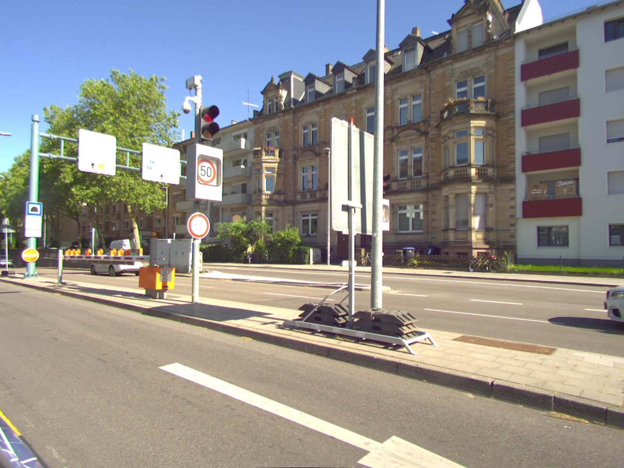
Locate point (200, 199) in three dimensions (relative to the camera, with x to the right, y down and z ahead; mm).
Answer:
(-13462, -3996, 46551)

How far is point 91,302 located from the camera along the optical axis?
1049 centimetres

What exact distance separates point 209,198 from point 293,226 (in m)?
13.8

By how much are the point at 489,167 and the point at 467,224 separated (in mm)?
3619

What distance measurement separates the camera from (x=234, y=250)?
36.3 meters

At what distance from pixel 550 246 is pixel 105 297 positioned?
927 inches

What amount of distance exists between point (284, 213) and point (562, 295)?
26.2 metres

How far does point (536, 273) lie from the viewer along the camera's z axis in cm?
2059

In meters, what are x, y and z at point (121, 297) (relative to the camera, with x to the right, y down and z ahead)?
(-5.28, 1.71, 10.69)

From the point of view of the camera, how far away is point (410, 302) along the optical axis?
11842mm

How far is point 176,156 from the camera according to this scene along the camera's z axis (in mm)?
22877

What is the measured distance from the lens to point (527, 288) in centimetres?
1580

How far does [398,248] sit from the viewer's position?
2914 cm

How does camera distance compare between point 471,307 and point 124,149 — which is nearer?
point 471,307

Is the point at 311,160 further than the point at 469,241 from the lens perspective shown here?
Yes

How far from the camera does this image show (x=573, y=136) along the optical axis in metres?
23.4

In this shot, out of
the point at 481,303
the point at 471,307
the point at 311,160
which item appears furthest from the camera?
the point at 311,160

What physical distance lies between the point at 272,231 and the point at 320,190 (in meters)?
6.03

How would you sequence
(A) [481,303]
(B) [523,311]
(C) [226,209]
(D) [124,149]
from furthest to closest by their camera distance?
1. (C) [226,209]
2. (D) [124,149]
3. (A) [481,303]
4. (B) [523,311]

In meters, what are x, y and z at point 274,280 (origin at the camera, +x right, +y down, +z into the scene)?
(-1.94, 2.35, 20.18)

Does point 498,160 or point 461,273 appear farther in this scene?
point 498,160

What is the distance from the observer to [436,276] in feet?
70.4

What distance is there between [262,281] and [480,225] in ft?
46.3
